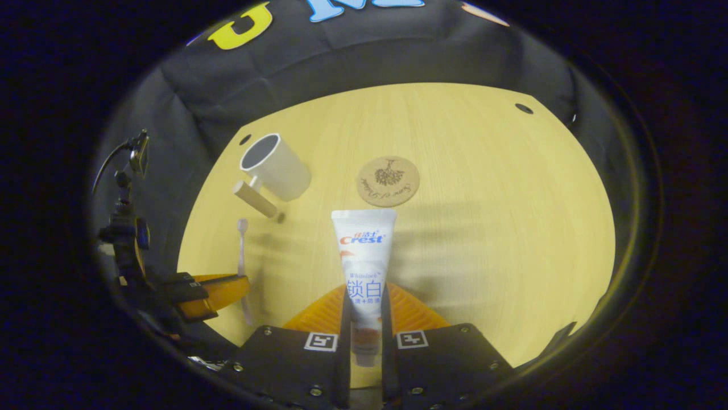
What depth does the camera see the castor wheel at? not in frame
